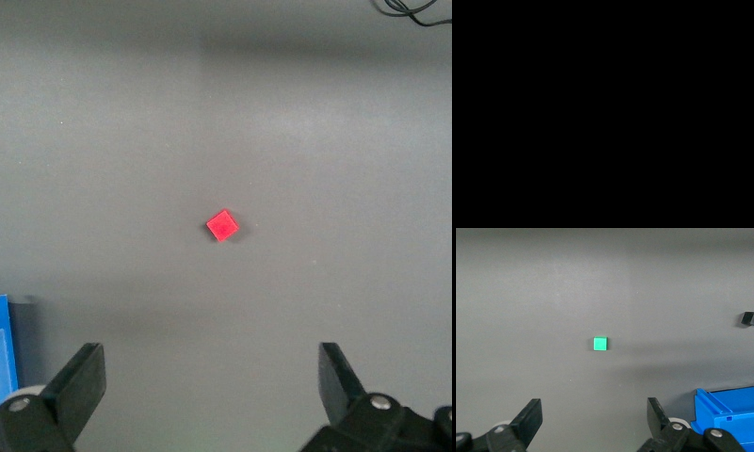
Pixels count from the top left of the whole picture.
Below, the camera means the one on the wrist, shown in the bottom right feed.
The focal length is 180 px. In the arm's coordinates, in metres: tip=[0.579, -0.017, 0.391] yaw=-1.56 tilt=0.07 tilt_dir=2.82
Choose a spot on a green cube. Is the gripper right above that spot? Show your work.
Green cube: at (600, 344)
Spot straight below the gripper: (606, 342)
Gap right in the picture ≈ -0.016 m
Gap up in the picture ≈ -0.003 m
Picture right, in the arm's axes = (cos(yaw), sin(yaw)) = (cos(-1.56), sin(-1.56)) = (0.011, -1.000)
Picture up, in the arm's axes = (-sin(yaw), cos(yaw)) = (1.000, 0.011)
Move = gap right · picture right + gap up · picture up = -0.016 · (0.011, -1.000) + (-0.003) · (1.000, 0.011) = (-0.003, 0.016) m
Goal = tip + move = (0.579, -0.017) + (-0.003, 0.016) = (0.576, -0.001) m
Distance to move = √((-0.003)² + 0.016²) = 0.016 m
Lined up (within 0.02 m)? 0.016 < 0.02, so yes
